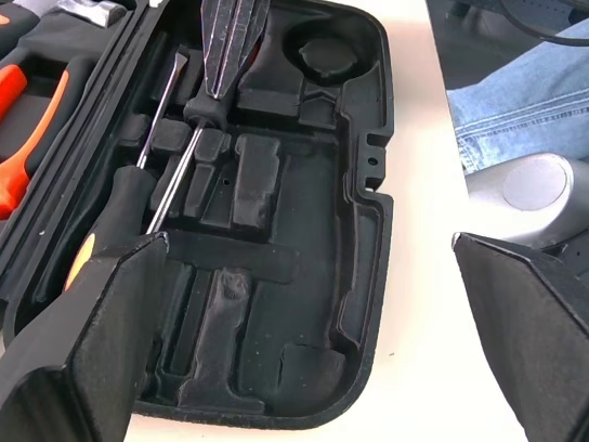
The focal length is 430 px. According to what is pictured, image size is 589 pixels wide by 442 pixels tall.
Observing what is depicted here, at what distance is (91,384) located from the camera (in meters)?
0.061

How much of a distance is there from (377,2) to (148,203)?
23.9cm

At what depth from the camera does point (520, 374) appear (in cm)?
7.5

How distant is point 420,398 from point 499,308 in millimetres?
116

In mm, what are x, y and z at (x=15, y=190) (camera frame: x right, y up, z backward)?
(-124, 14, -185)

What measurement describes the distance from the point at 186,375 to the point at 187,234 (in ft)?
0.220

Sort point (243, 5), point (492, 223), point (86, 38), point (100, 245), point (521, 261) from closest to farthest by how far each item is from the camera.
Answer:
point (521, 261) < point (100, 245) < point (243, 5) < point (86, 38) < point (492, 223)

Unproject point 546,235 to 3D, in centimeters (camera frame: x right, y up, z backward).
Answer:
(21.6, -1.3, -37.4)

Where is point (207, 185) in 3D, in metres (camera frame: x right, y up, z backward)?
(-0.041, 0.016, -0.201)

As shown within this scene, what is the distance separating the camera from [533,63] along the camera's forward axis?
2.242ft

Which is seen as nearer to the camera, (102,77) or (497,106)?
(102,77)

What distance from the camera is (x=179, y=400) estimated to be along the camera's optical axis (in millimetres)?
147

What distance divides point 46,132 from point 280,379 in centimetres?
15.7

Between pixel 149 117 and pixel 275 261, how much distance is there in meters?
0.101

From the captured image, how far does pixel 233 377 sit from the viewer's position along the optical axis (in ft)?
0.519

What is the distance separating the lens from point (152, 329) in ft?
0.296

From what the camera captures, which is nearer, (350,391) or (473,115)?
(350,391)

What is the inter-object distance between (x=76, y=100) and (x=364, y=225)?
156 mm

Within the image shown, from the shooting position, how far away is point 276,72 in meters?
0.238

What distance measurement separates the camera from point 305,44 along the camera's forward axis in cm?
26.3

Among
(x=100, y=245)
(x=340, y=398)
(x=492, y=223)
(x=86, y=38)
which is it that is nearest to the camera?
(x=340, y=398)

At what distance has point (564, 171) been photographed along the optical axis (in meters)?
0.370

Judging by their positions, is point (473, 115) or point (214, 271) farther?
point (473, 115)
